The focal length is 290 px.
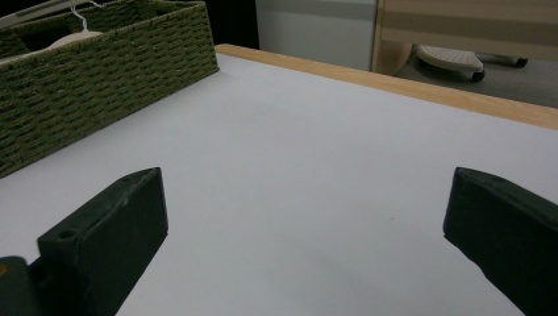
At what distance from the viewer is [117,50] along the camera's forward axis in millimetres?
408

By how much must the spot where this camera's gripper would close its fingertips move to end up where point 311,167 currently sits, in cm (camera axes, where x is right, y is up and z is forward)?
(2.7, -0.5, 20.4)

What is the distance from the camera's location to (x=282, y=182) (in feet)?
0.996

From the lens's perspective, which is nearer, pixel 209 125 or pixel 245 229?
pixel 245 229

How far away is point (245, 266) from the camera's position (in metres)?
0.233

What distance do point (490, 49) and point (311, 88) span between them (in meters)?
1.144

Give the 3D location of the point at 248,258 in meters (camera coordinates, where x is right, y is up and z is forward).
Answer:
(-0.025, -0.084, 0.239)

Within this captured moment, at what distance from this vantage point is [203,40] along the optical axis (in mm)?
503

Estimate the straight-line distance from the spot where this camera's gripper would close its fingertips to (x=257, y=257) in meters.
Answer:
0.150

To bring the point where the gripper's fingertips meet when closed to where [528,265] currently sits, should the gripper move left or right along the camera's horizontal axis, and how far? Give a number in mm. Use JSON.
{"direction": "right", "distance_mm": 51}

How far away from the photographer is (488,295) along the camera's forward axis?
0.644 feet

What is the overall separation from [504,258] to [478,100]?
0.437 metres

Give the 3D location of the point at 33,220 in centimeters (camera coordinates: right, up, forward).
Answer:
(-25.6, -6.6, 29.6)

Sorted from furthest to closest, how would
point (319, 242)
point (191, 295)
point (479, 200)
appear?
point (319, 242) > point (191, 295) > point (479, 200)

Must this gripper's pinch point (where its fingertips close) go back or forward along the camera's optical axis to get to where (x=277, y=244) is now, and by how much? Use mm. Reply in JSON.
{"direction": "forward", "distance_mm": 134}

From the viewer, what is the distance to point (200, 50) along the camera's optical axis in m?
0.507

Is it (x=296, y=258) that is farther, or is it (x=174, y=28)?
(x=174, y=28)

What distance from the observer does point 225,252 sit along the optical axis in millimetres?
245

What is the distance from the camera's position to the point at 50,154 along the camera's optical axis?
38.8 centimetres

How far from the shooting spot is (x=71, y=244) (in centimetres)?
5.6

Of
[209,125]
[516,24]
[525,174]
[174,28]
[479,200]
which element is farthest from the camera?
[516,24]

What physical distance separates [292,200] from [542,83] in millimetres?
1939

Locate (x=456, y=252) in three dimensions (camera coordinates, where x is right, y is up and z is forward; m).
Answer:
(0.139, -0.074, 0.223)

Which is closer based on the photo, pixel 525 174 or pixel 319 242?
pixel 319 242

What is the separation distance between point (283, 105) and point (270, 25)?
141.6 centimetres

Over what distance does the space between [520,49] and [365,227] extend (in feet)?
4.338

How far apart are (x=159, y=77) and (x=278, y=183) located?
0.301 m
